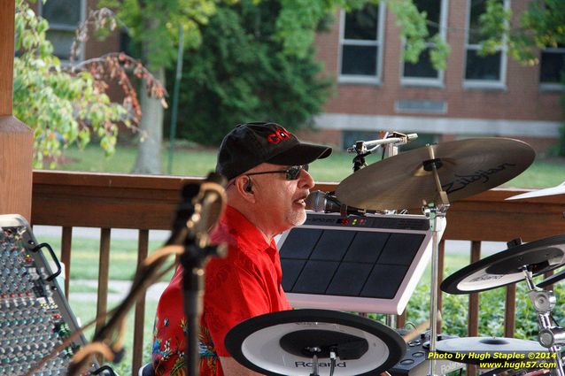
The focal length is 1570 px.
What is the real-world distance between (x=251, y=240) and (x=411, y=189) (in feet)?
1.86

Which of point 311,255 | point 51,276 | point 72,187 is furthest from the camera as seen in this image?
point 72,187

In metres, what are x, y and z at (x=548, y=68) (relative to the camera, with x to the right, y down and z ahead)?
(6.61, -2.97, 39.06)

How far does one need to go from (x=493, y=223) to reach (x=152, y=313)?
25.6 ft

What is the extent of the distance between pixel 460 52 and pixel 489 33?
34.5ft

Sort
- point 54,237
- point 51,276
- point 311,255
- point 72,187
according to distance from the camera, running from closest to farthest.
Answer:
point 51,276, point 311,255, point 72,187, point 54,237

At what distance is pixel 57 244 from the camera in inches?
725

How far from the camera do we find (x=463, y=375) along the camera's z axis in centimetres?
659

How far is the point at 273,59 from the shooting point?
126 feet

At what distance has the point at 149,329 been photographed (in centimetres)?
1180

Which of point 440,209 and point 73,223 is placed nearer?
point 440,209

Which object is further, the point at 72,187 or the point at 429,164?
the point at 72,187

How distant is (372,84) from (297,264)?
33870mm

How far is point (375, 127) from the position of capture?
38467mm

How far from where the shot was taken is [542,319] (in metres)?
4.17

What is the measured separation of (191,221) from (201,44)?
35255 mm

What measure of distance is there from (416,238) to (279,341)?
141cm

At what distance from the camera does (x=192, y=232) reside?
202 cm

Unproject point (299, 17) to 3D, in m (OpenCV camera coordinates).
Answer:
(0.30, -2.96, 27.26)

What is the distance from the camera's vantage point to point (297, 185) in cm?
441

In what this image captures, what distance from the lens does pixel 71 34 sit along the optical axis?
36.1 metres

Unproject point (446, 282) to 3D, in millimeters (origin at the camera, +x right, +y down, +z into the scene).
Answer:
(446, 257, 4272)

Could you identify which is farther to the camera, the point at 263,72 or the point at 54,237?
the point at 263,72
